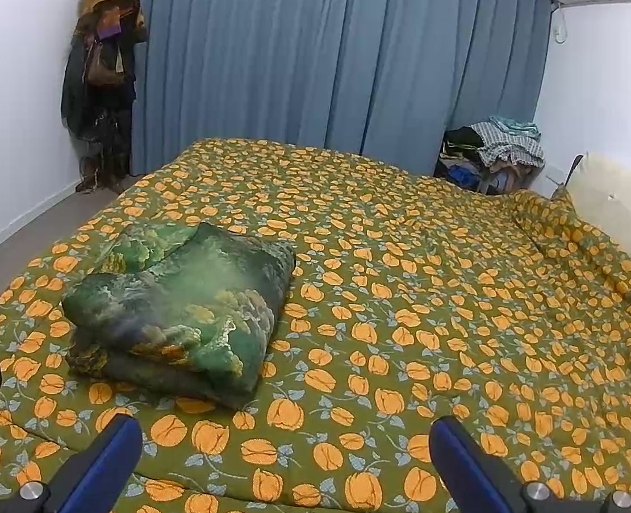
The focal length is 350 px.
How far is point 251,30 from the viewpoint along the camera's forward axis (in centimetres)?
203.5

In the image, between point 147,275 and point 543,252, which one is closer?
point 147,275

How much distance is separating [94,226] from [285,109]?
73.46 inches

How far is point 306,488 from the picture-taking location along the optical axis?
1.053ft

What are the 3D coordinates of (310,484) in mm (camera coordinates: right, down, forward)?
(-1, 249, 326)

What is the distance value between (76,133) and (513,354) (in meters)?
2.678

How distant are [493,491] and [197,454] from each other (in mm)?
360

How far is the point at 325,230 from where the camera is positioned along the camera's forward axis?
93.8cm

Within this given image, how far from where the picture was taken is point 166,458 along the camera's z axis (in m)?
0.317

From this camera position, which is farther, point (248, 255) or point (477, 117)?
point (477, 117)

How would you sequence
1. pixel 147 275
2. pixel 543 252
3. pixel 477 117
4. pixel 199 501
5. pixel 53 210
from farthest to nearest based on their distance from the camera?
pixel 477 117
pixel 53 210
pixel 543 252
pixel 147 275
pixel 199 501

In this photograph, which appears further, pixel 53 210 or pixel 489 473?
pixel 53 210

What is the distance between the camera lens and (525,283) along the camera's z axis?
0.931 metres

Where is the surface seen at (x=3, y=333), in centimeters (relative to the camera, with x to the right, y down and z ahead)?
(-52.8, 10.7, 40.8)

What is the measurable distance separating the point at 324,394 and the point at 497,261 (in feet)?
2.723

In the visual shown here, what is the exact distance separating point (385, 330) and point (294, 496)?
0.359 m

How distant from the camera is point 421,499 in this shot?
12.97 inches

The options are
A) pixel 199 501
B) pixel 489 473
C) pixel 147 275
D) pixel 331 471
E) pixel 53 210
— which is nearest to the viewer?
pixel 489 473

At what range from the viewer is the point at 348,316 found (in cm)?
62.7

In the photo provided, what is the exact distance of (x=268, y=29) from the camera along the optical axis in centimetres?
203.3

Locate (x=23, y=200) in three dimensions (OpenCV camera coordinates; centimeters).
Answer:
(-182.9, -45.1, 164.6)

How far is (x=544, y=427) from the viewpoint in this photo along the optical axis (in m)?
0.457

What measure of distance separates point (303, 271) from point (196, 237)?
26.6cm
